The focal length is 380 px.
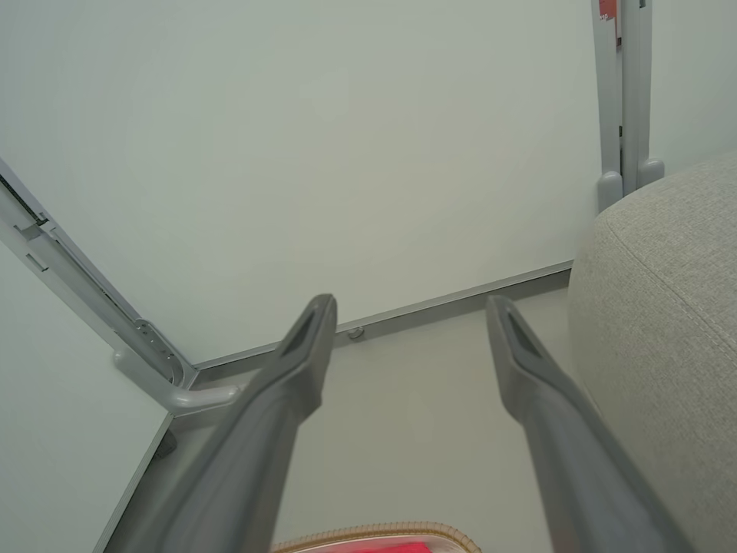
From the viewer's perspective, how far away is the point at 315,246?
0.72 meters

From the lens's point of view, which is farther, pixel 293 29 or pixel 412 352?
pixel 412 352

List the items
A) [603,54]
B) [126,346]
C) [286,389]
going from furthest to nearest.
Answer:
[126,346]
[603,54]
[286,389]

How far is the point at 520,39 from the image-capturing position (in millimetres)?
511

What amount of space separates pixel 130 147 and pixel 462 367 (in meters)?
0.69

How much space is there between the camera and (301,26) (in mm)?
524

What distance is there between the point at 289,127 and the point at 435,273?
37.3 cm

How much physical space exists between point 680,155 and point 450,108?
0.40 m

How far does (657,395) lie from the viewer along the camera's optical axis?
0.26 meters

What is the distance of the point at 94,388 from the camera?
2.204ft

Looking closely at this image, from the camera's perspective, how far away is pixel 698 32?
1.575 feet

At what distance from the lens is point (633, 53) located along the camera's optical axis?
507 millimetres

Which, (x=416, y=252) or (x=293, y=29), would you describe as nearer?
(x=293, y=29)

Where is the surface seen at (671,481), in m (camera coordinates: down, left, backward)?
(0.159, -0.233, -0.264)

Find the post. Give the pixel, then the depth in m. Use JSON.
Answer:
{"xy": [636, 103], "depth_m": 0.541}

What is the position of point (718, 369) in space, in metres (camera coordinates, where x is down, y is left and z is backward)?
(0.060, -0.223, -0.217)

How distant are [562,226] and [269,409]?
0.71 metres

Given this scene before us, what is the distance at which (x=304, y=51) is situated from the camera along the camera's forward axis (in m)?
0.54

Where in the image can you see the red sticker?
(605, 10)
